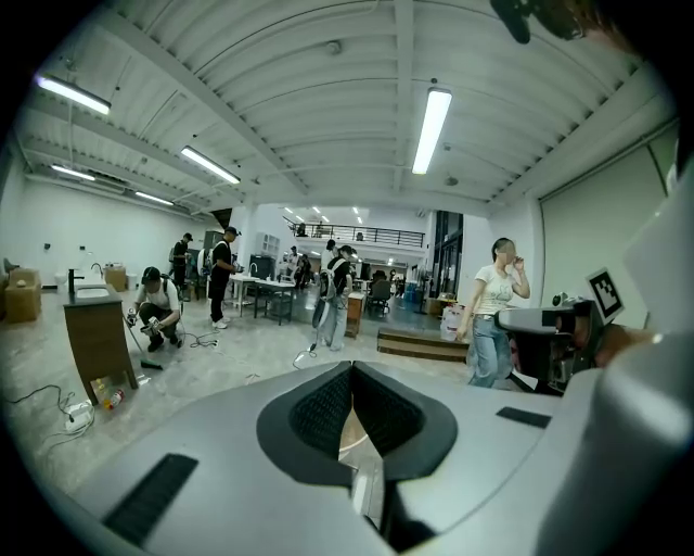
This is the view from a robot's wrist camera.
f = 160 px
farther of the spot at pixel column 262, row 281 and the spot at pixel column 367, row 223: spot at pixel column 367, row 223
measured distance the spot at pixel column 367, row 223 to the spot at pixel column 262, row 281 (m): 4.0
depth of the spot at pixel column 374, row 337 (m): 3.0
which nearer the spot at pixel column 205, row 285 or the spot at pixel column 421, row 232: spot at pixel column 205, row 285
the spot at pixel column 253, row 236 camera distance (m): 3.9
